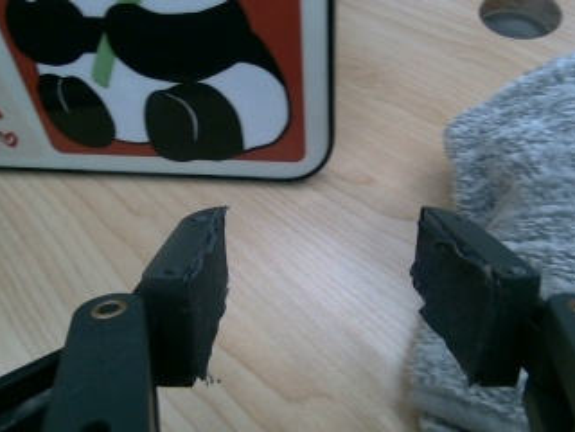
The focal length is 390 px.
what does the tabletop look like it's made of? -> It looks like light wood or a wood-grain laminate.
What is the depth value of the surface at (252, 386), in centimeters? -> 16.6 cm.
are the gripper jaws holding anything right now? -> No, they're empty.
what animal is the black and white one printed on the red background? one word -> Panda
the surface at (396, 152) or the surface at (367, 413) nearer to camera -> The surface at (367, 413).
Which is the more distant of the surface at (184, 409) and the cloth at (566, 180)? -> The surface at (184, 409).
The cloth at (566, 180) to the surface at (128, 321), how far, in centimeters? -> 13.3 cm.
